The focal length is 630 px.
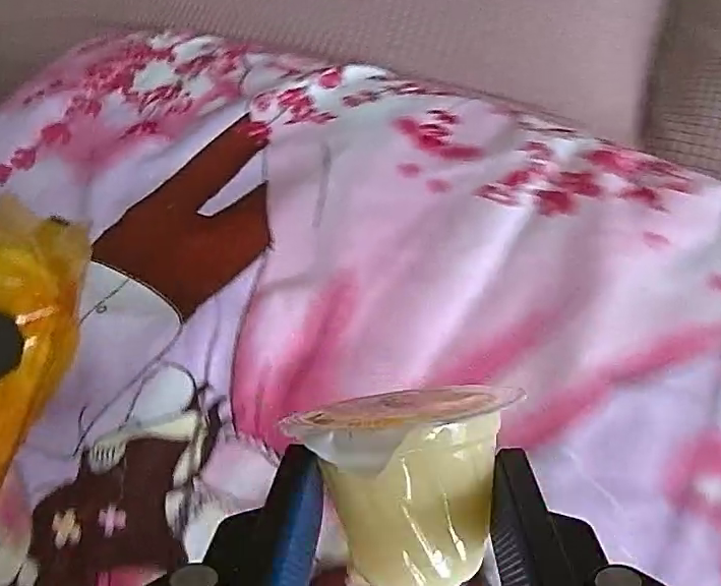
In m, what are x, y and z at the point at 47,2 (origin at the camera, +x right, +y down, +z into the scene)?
(-0.322, -0.293, 0.530)

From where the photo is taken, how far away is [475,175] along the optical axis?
11.28 inches

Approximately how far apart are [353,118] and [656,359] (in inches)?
7.59

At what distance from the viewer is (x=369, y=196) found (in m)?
0.285

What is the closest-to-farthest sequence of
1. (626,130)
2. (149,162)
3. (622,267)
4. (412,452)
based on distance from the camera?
(412,452) → (622,267) → (149,162) → (626,130)

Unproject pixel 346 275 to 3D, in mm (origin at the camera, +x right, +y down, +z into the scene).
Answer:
(-6, -7, 264)

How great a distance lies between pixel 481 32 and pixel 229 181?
204 millimetres

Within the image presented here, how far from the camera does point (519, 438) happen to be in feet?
0.718

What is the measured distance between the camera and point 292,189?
11.52 inches

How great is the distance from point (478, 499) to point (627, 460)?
0.125m

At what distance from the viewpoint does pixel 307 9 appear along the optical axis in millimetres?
416

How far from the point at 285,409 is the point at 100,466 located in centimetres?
8.0

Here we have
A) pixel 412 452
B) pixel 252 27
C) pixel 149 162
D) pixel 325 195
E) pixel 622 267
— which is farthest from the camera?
pixel 252 27

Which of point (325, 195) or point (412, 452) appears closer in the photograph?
point (412, 452)

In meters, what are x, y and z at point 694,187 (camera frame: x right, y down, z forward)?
(0.165, -0.053, 0.277)

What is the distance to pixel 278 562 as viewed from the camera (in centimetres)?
8.5

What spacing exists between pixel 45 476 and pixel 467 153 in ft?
0.797

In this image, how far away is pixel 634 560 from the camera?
0.187 m

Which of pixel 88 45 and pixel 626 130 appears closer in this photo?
pixel 626 130

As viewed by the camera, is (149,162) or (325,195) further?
(149,162)

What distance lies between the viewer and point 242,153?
31.3 cm

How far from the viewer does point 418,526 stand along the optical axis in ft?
0.355

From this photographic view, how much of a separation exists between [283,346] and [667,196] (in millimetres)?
191
